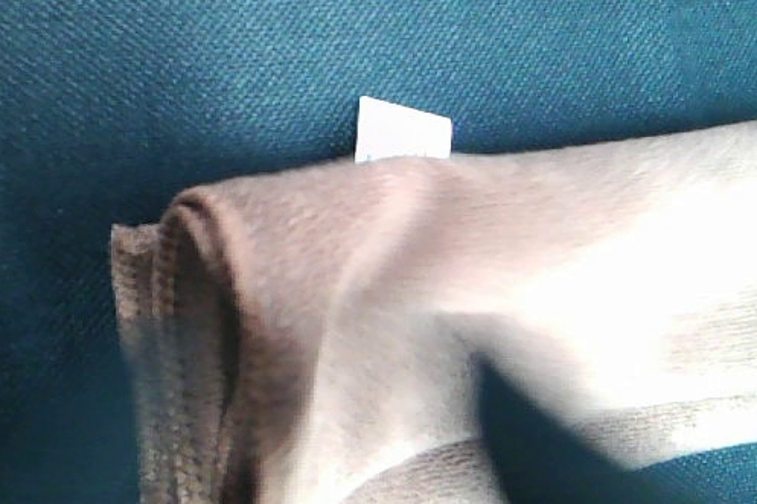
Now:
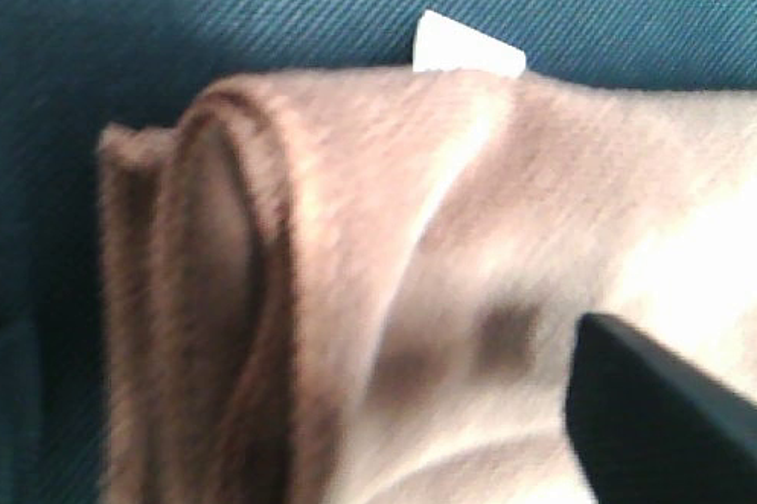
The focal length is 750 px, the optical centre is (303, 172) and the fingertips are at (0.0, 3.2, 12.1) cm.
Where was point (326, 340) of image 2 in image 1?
[270, 378]
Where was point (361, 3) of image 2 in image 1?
[305, 100]
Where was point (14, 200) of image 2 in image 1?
[46, 289]
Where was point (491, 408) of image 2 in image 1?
[439, 419]
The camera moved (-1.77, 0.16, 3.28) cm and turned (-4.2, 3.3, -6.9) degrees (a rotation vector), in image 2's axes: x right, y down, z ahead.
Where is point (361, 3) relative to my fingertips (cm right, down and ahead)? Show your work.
Same point in image 1: (305, 100)
Lens distortion: small
Corrected for the turn = (305, 100) rotated by (4.2, -3.3, 6.9) degrees = (274, 42)
Shift in x = 274 - 361 = -87 px
Pixels from centre = 274 - 303 = -29 px
Depth = (focal length · move right - pixels from centre · move ahead) / shift = (750 · (-1.77) - (-29) · 3.28) / (-87) = (-1327.5 - (-95.12)) / (-87) = -1232.38 / (-87) = 14.2 cm
Right of the camera = (x - centre x) · depth / focal length = (361 - 303) · 14.2 / 750 = 1.1 cm
Down from the camera = (y - centre y) · depth / focal length = (3 - 172) · 14.2 / 750 = -3.2 cm
From the fingertips = (right, down, depth) - fingertips = (1.1, -3.2, 14.2) - (0.0, 3.2, 12.1) = (1.1, -6.4, 2.1) cm
If I closed now, would that point be between the fingertips? no
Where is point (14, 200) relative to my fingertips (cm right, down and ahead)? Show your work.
Same point in image 1: (46, 289)
Lens distortion: small
Corrected for the turn = (46, 289) rotated by (4.2, -3.3, 6.9) degrees = (-10, 201)
Shift in x = -10 - 14 = -24 px
Pixels from centre = -10 - 303 = -313 px
Depth = (focal length · move right - pixels from centre · move ahead) / shift = (750 · (-1.77) - (-313) · 3.28) / (-24) = (-1327.5 - (-1026.64)) / (-24) = -300.86 / (-24) = 12.5 cm
Right of the camera = (x - centre x) · depth / focal length = (14 - 303) · 12.5 / 750 = -4.8 cm
Down from the camera = (y - centre y) · depth / focal length = (200 - 172) · 12.5 / 750 = 0.5 cm
From the fingertips = (right, down, depth) - fingertips = (-4.8, 0.5, 12.5) - (0.0, 3.2, 12.1) = (-4.8, -2.7, 0.4) cm
If I closed now, would that point be between the fingertips? no
